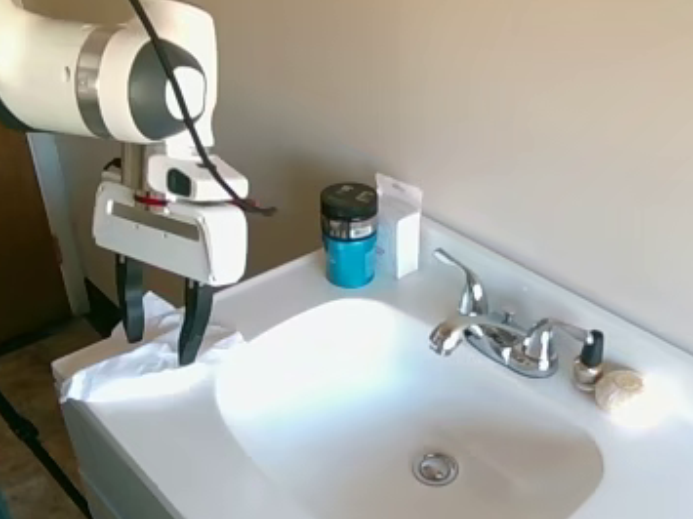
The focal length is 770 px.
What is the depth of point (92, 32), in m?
0.636
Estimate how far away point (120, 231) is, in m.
0.804
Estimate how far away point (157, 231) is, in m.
0.768
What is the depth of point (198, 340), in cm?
79.1
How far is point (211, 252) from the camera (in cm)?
72.0
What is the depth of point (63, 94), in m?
0.630
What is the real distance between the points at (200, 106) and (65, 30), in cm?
12.2
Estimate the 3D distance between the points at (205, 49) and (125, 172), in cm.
14.0
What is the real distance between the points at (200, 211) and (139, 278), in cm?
15.5
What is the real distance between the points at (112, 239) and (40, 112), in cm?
19.2
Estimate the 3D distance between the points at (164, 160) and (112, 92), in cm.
10.9
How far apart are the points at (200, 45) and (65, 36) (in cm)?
12.2
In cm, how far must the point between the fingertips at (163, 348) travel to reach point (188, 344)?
5.5
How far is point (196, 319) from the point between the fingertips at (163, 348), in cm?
7.3
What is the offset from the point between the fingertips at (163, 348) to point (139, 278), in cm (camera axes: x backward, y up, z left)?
-0.3, 7.5, 2.6
